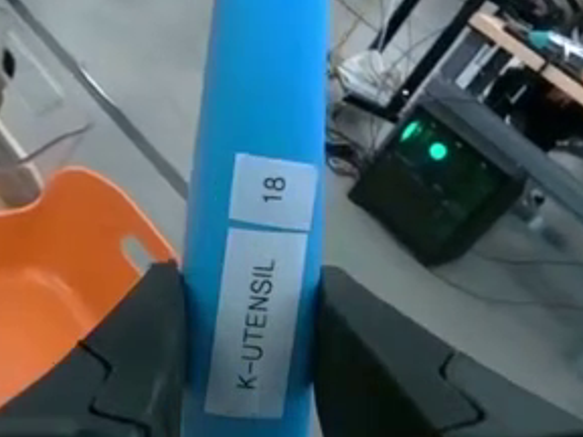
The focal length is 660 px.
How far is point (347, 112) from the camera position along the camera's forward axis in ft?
11.947

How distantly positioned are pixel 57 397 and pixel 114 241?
33.2cm

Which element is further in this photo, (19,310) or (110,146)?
(110,146)

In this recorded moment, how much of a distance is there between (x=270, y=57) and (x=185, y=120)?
8.543 ft

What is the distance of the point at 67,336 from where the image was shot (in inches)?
14.94

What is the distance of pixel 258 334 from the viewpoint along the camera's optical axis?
3.83 inches

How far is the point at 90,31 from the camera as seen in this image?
2.750 metres

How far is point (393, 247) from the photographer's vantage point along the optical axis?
2844mm

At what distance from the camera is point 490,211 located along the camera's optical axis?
2.798 meters

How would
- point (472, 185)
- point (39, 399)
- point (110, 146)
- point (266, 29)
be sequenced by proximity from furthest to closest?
point (472, 185)
point (110, 146)
point (266, 29)
point (39, 399)

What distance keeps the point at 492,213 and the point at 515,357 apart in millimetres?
560

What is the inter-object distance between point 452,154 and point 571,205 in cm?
50.8

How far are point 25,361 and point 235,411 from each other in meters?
0.292

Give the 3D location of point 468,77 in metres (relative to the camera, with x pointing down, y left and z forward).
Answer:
(-0.650, -0.796, 3.159)

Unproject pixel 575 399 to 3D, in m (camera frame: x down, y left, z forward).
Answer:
(0.676, -1.048, 2.717)

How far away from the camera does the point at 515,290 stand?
125.27 inches

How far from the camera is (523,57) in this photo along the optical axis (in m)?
2.751

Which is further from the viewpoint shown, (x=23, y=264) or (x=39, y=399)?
(x=23, y=264)

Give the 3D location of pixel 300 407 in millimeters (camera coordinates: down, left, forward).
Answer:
(28, -1, 101)

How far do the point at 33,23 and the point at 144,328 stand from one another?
2764 mm

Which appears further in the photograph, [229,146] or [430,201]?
[430,201]

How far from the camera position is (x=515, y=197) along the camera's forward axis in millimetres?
2798

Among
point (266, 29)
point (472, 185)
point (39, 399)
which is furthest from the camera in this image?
point (472, 185)
